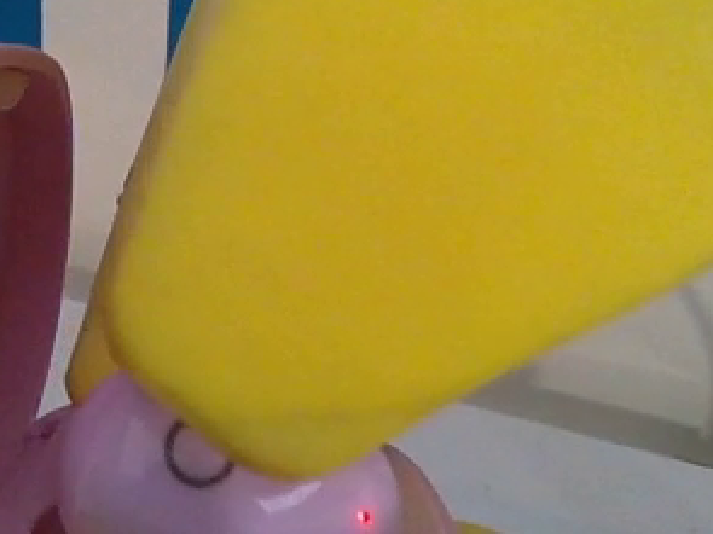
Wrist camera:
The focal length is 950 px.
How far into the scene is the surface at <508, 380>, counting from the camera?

The surface at <508, 380> appears at a camera distance of 72.6cm.

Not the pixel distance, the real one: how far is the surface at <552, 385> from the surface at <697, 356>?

As the crow flies, the surface at <552, 385> to the surface at <697, 356> is 9.8cm.

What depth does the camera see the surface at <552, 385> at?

The distance between the lens and the surface at <552, 385> is 72.1cm.

